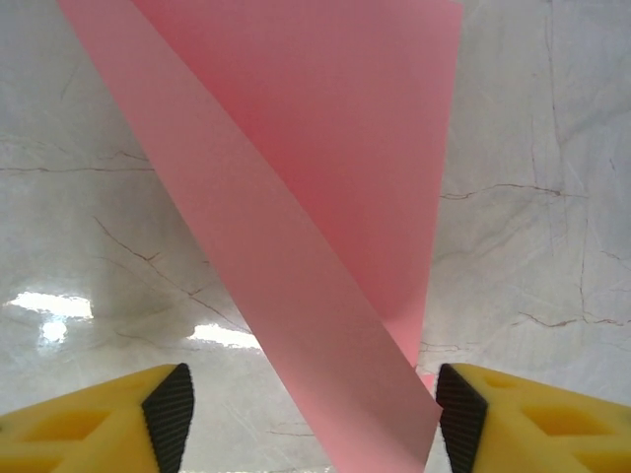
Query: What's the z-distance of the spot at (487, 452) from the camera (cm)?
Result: Roughly 6.8 cm.
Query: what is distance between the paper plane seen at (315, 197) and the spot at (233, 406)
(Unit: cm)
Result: It's about 6.9 cm.
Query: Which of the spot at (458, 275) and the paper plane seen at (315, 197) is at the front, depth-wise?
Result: The paper plane seen at (315, 197) is nearer.
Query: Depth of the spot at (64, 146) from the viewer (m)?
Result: Its depth is about 0.087 m.
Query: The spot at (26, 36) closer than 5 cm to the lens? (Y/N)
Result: N
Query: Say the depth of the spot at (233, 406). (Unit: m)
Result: Maybe 0.119 m.
